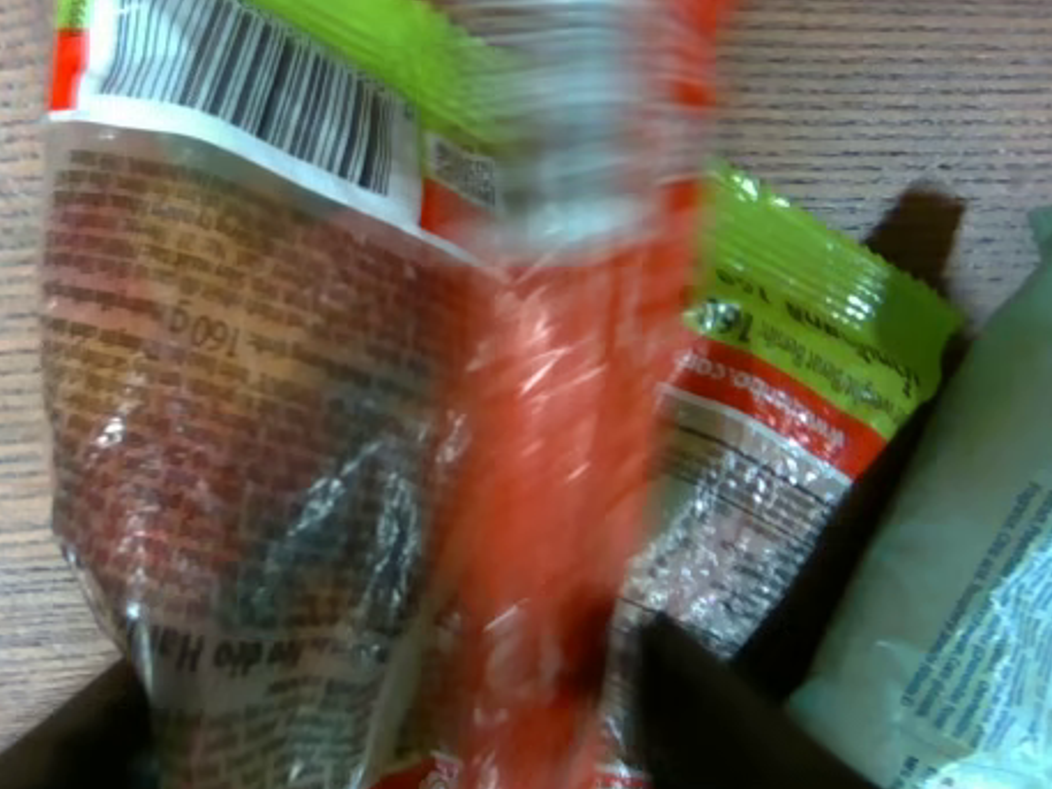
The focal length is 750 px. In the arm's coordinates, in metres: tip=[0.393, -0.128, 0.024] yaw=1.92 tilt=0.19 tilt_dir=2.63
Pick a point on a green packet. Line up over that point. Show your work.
Green packet: pixel (977, 695)
Going straight down, the gripper lands at: (413, 640)
Error right in the picture ≈ 0.090 m
Error up in the picture ≈ -0.020 m
Picture right, in the arm's axes = (cos(yaw), sin(yaw)) = (cos(1.92), sin(1.92)) = (-0.342, 0.940)
Picture up, in the arm's axes = (-sin(yaw), cos(yaw)) = (-0.940, -0.342)
Move = error right × picture right + error up × picture up = 0.090 × (-0.342, 0.940) + (-0.020) × (-0.940, -0.342) = (-0.012, 0.091) m
New position = tip + move = (0.393, -0.128) + (-0.012, 0.091) = (0.381, -0.037) m
Distance to move = √((-0.012)² + 0.091²) = 0.092 m
Lined up to begin with (within 0.02 m)? 0.092 ≥ 0.02, so no
